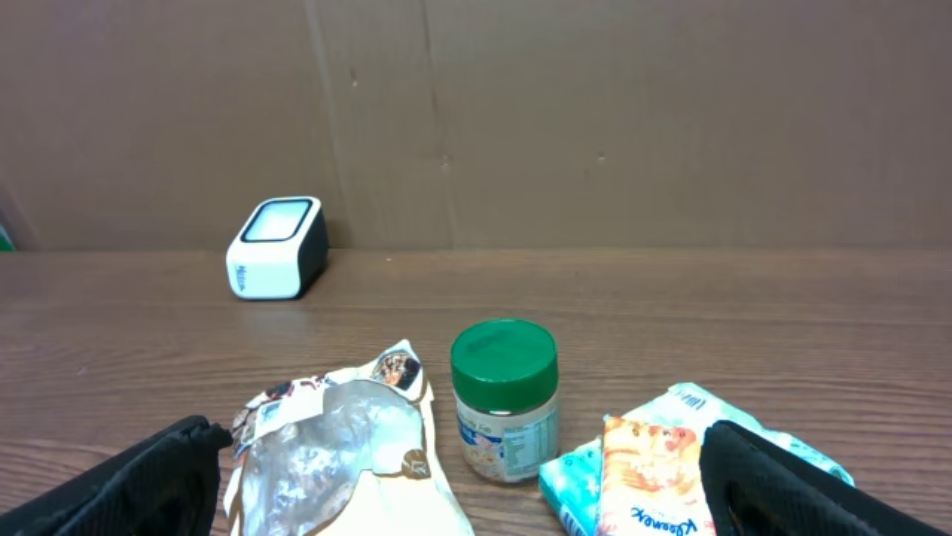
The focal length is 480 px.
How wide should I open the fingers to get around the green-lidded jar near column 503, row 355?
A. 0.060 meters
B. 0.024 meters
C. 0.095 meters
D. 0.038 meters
A. 0.060 meters

